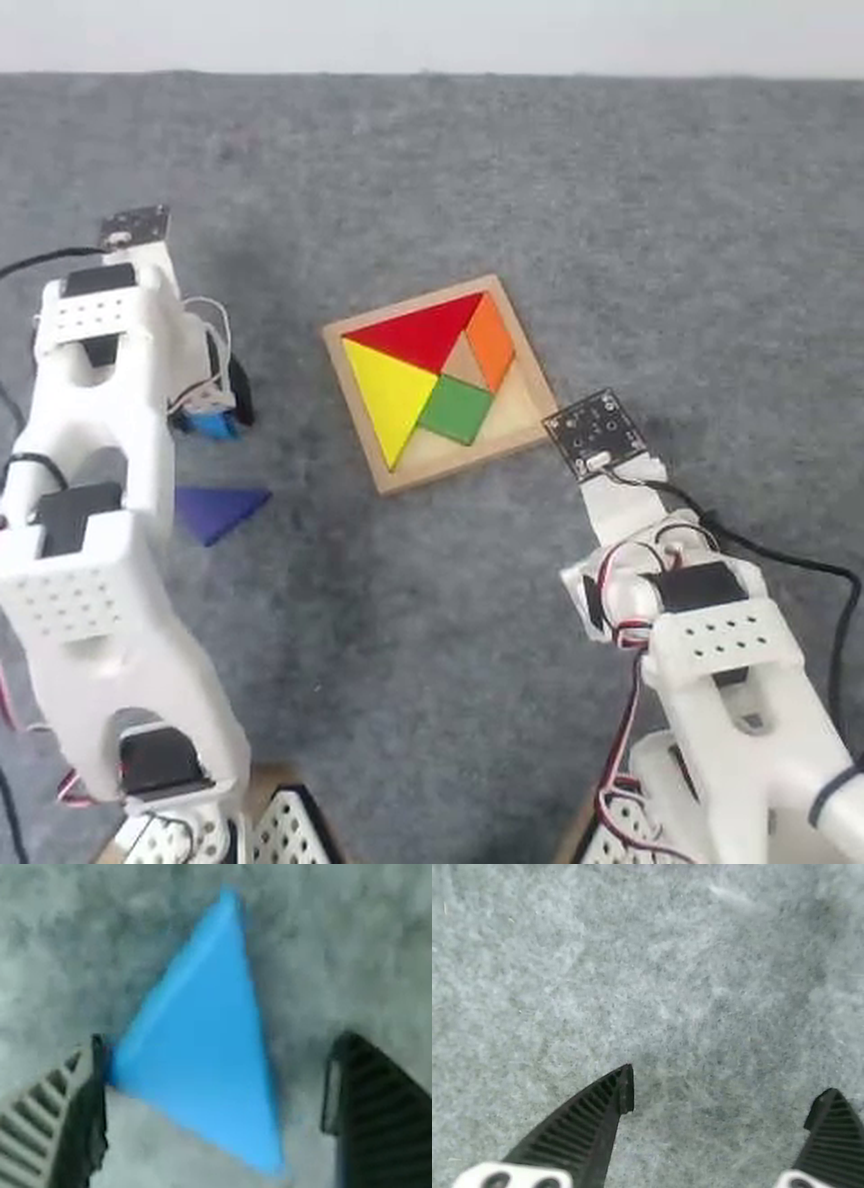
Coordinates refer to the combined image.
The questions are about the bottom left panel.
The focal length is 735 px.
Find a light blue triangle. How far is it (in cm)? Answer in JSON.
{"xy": [198, 1028], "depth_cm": 10.9}
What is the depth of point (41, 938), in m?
0.112
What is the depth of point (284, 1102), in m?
0.126
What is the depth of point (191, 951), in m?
0.109
